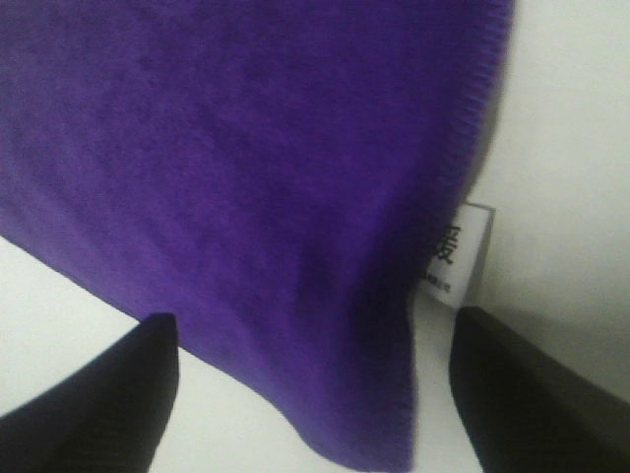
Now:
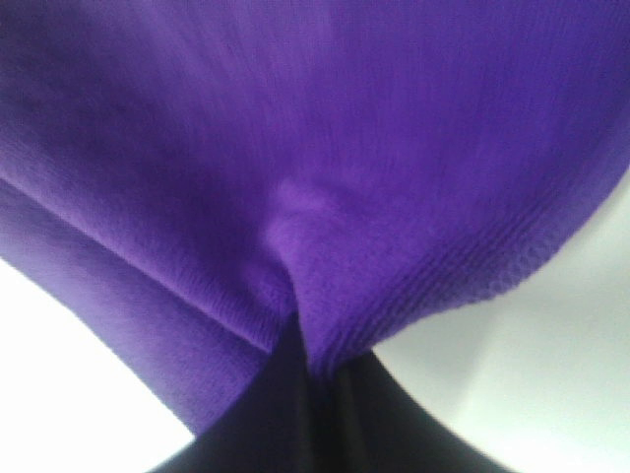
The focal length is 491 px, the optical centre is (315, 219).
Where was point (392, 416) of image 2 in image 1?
on the gripper
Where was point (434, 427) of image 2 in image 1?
on the gripper
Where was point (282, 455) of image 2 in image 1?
on the gripper
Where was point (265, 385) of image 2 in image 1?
on the gripper
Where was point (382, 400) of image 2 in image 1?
on the gripper
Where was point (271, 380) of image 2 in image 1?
on the gripper
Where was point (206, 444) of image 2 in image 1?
on the gripper
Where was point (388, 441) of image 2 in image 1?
on the gripper
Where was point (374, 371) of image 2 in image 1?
on the gripper
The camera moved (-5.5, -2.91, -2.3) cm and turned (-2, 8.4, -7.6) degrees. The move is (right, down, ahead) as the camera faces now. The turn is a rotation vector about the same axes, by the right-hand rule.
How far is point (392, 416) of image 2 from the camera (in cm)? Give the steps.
Same point in image 1: it moves with the camera, so can't triangulate
Estimated depth ≈ 7.4 cm
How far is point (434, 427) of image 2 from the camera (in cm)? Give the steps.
Same point in image 1: it moves with the camera, so can't triangulate
Estimated depth ≈ 7.1 cm
